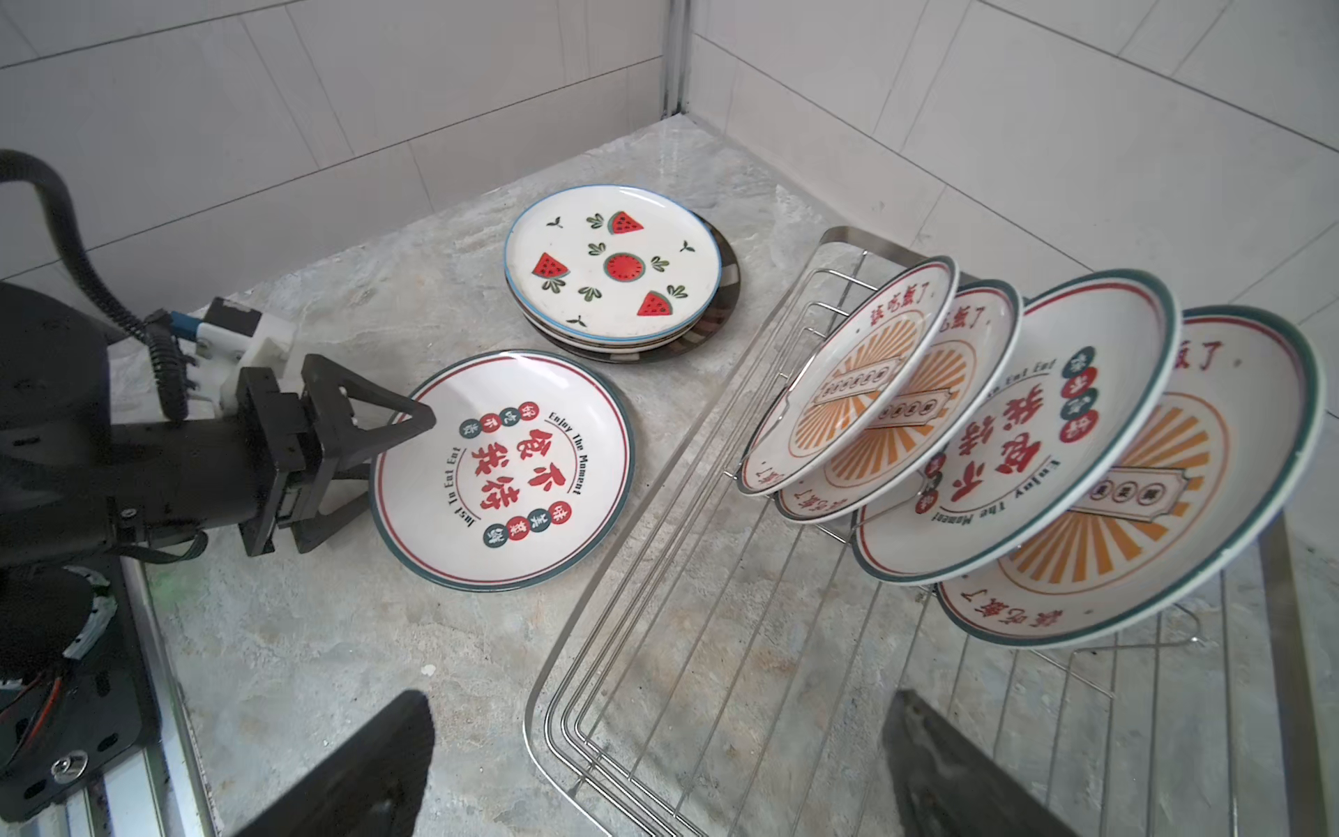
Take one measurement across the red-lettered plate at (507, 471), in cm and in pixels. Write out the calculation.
Physical size ≈ 19.2 cm
Edges: (442, 581), (572, 363)
Apparent size = √((572 - 442)² + (581 - 363)²) = 254 px
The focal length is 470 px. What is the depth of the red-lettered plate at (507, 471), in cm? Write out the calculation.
Distance from the camera = focal length · physical size / apparent size = 470 · 19.2 / 254 = 35.5 cm
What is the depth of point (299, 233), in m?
0.523
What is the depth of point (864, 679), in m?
0.317
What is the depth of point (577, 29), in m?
0.568
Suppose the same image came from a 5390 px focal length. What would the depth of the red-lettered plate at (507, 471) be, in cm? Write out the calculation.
Distance from the camera = focal length · physical size / apparent size = 5390 · 19.2 / 254 = 407.4 cm
